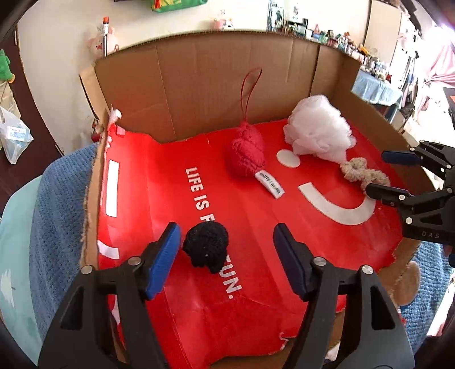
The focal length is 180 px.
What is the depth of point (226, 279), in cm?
12.7
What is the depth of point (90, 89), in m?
0.110
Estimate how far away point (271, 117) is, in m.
0.250
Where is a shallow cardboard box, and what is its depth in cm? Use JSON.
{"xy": [176, 87], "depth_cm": 16.9}
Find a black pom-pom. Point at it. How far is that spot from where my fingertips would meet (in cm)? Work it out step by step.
Where the fingertips would meet: pixel (225, 226), depth ~ 13.1 cm
Black pom-pom: pixel (206, 242), depth ~ 11.5 cm
Ahead = object depth - fingertip depth = 11.5 - 13.1 = -1.6 cm
Right of the fingertips ~ -1.3 cm
Down from the fingertips ~ 0.8 cm
Total distance = sqrt(ahead**2 + right**2 + down**2) = sqrt((-1.6)**2 + (-1.3)**2 + 0.8**2) = 2.2 cm
